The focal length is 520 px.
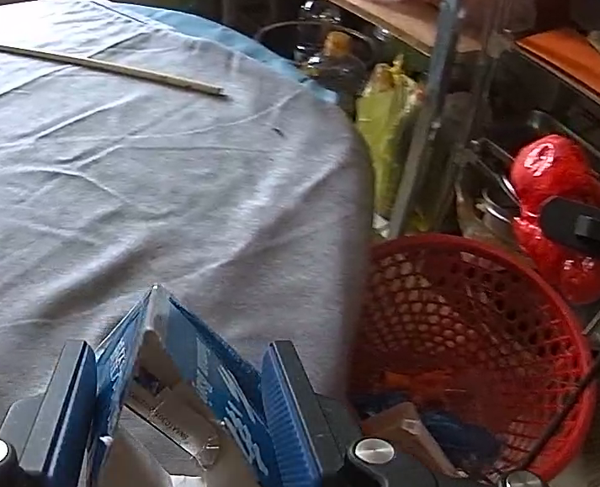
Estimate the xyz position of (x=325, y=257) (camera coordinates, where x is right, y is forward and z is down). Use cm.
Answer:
(1.7, 34.9, 1.0)

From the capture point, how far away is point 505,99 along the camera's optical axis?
1030mm

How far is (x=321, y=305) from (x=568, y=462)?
223mm

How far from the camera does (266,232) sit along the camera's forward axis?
359mm

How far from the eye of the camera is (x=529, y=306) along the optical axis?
0.448 m

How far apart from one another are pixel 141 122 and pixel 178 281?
0.196 m

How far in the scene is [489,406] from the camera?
46.3 centimetres

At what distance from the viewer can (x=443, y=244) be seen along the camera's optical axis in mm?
461

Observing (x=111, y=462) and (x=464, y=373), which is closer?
(x=111, y=462)

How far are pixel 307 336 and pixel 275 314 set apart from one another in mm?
25

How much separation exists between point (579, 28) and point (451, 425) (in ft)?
2.182

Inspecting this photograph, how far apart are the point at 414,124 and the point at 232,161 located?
1.702 feet

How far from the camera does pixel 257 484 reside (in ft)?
0.298

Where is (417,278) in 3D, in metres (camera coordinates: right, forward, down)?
(0.111, 0.476, 0.033)

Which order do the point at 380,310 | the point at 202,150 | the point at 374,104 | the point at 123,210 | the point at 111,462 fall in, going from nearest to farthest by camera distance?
the point at 111,462, the point at 123,210, the point at 202,150, the point at 380,310, the point at 374,104

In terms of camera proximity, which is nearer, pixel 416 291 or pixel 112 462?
pixel 112 462

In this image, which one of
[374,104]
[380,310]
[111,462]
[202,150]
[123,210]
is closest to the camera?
[111,462]

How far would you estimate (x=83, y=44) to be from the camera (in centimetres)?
56.2

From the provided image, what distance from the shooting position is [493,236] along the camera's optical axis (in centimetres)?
78.7

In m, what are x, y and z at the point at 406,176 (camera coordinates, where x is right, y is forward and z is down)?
(0.174, 0.822, -0.105)

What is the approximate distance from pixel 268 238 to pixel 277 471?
0.268 metres

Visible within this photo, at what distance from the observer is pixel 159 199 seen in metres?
0.378

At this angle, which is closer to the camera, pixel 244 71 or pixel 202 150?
pixel 202 150
